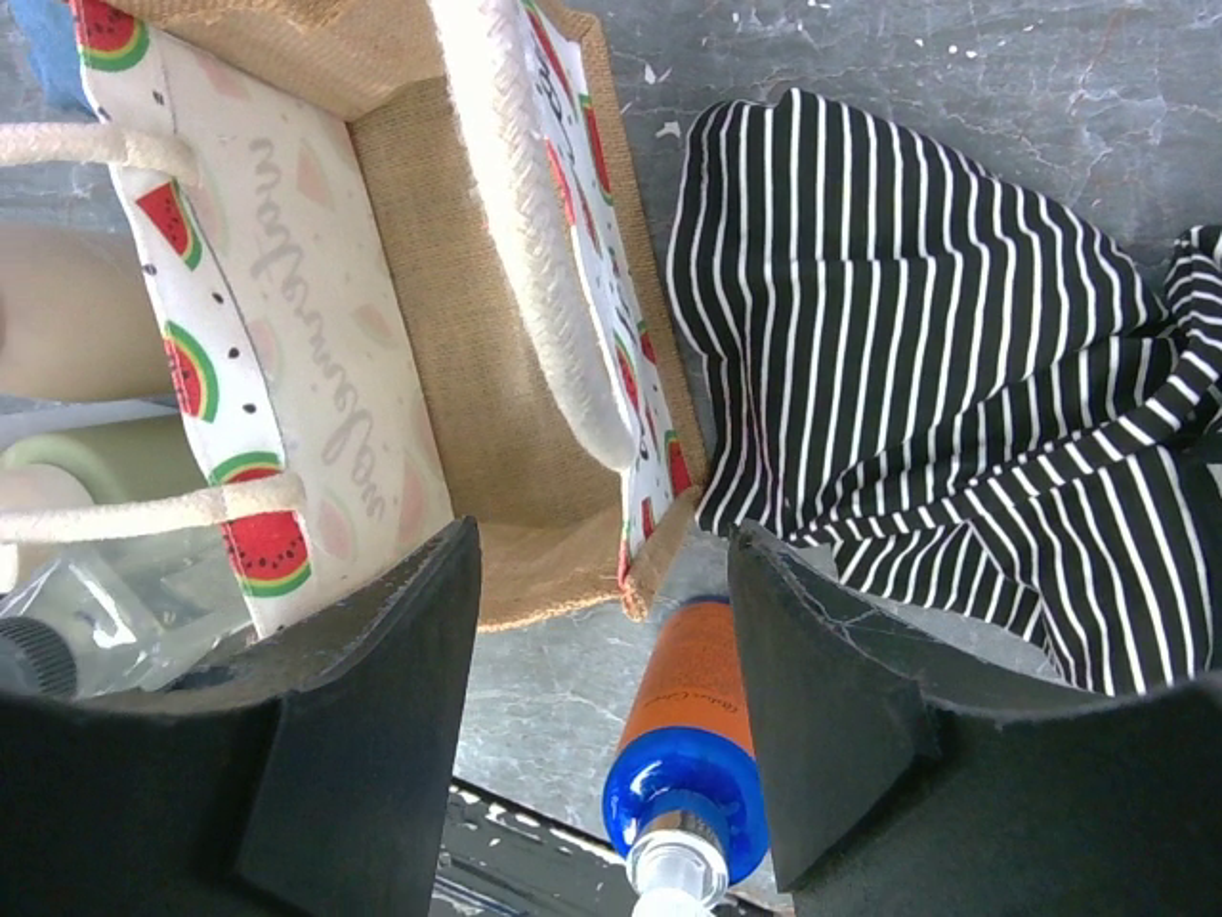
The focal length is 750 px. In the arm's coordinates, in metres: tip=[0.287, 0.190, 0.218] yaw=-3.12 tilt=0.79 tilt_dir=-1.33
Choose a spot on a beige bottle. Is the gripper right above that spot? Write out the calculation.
Beige bottle: at (79, 325)
Spot straight below the gripper: (695, 444)
Gap right in the picture ≈ -0.217 m
Gap up in the picture ≈ 0.051 m
Picture right, in the arm's axes = (cos(yaw), sin(yaw)) = (cos(-3.12), sin(-3.12)) = (-1.000, -0.022)
Picture up, in the arm's axes = (-sin(yaw), cos(yaw)) = (0.022, -1.000)
Move = gap right × picture right + gap up × picture up = -0.217 × (-1.000, -0.022) + 0.051 × (0.022, -1.000) = (0.218, -0.046) m
Target = tip + move = (0.287, 0.190) + (0.218, -0.046) = (0.505, 0.144) m
Length of the move = √(0.218² + (-0.046)²) = 0.223 m
Lined up (within 0.02 m)? 0.223 ≥ 0.02, so no
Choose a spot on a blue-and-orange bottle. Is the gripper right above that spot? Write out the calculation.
Blue-and-orange bottle: at (684, 820)
Spot straight below the gripper: (695, 444)
Gap right in the picture ≈ 0.012 m
Gap up in the picture ≈ -0.097 m
Picture right, in the arm's axes = (cos(yaw), sin(yaw)) = (cos(-3.12), sin(-3.12)) = (-1.000, -0.022)
Picture up, in the arm's axes = (-sin(yaw), cos(yaw)) = (0.022, -1.000)
Move = gap right × picture right + gap up × picture up = 0.012 × (-1.000, -0.022) + (-0.097) × (0.022, -1.000) = (-0.014, 0.097) m
Target = tip + move = (0.287, 0.190) + (-0.014, 0.097) = (0.273, 0.287) m
Length of the move = √((-0.014)² + 0.097²) = 0.098 m
Lined up (within 0.02 m)? 0.098 ≥ 0.02, so no
